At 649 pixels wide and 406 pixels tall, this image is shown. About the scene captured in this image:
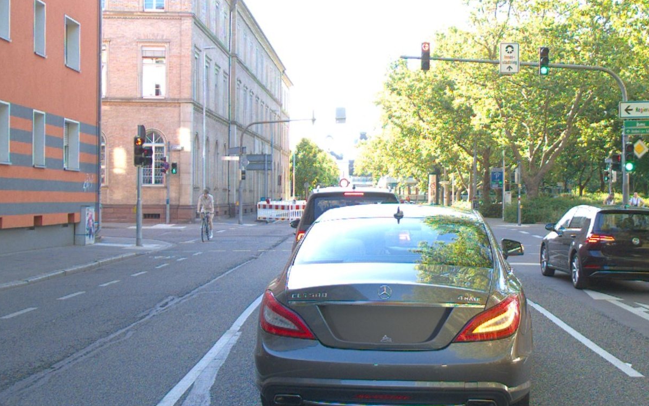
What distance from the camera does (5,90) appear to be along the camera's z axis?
20.7 metres

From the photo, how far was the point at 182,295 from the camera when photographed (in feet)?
45.9

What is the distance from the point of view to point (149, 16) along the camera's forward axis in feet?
147

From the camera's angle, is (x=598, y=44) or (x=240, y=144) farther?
(x=240, y=144)

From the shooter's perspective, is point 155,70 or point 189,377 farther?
point 155,70

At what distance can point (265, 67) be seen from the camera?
73.4 metres

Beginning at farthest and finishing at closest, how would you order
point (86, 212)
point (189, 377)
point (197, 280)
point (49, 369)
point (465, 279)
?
point (86, 212)
point (197, 280)
point (49, 369)
point (189, 377)
point (465, 279)

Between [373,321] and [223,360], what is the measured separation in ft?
11.1

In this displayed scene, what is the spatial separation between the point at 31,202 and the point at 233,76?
35.7 m

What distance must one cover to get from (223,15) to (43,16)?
31.6 m

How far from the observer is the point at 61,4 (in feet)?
79.6

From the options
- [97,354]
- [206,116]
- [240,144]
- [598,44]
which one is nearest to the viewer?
[97,354]

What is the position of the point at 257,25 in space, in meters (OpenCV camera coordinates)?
(-4.93, -12.47, 64.49)

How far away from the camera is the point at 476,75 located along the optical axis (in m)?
49.9

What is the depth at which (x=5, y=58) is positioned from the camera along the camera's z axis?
2064 cm

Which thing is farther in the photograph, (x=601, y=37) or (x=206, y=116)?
(x=206, y=116)

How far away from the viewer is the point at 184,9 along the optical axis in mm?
44605

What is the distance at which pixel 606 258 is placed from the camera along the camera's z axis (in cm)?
1410

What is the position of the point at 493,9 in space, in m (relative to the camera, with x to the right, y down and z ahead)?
(9.64, -10.54, 49.08)

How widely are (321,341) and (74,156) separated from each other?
22233mm

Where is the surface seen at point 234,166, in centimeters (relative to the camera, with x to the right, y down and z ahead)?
(-585, -229, 5706)

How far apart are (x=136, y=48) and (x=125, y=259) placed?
2475 centimetres

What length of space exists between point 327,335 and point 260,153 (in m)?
65.4
